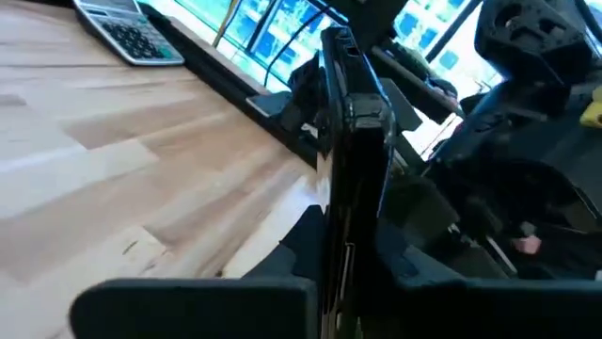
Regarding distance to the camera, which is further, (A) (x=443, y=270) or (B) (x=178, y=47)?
(B) (x=178, y=47)

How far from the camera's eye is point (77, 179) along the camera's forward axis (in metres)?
0.261

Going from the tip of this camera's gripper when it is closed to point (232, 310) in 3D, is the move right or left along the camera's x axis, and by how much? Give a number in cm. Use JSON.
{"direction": "left", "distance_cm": 1.8}

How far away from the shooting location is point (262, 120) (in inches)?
21.50

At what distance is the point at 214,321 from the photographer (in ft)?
0.117

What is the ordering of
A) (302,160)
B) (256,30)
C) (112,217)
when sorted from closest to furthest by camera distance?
(112,217), (302,160), (256,30)

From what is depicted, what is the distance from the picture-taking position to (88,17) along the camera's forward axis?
42.9 centimetres

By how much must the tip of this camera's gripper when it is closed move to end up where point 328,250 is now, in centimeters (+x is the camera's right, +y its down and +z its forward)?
(-0.4, 0.1, -3.1)

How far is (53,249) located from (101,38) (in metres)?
0.359

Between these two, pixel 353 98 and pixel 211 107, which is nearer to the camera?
pixel 353 98

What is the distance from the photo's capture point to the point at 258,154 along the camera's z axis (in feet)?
1.555

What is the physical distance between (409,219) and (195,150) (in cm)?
29.8

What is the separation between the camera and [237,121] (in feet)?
1.686

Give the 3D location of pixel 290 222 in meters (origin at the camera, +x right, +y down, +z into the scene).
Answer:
(-0.018, 0.064, 0.396)

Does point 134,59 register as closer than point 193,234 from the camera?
No

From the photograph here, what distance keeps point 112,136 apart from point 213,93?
9.48 inches

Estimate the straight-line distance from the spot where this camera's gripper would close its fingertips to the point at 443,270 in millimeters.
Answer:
49

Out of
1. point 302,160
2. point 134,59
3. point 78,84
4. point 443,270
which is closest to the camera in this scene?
point 443,270

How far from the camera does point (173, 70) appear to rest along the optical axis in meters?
0.516

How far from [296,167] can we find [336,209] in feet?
1.469

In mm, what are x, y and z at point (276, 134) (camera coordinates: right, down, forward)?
(-50, -70, 545)

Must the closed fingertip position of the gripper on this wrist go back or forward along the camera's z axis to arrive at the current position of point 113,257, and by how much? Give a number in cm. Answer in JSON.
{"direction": "forward", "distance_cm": 12.3}

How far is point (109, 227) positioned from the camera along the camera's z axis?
248 millimetres

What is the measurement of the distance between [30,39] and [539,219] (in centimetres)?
52.5

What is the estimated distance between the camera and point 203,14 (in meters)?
3.125

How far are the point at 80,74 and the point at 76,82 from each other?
0.067 feet

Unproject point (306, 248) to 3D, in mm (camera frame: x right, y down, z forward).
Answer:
(1, 18, 74)
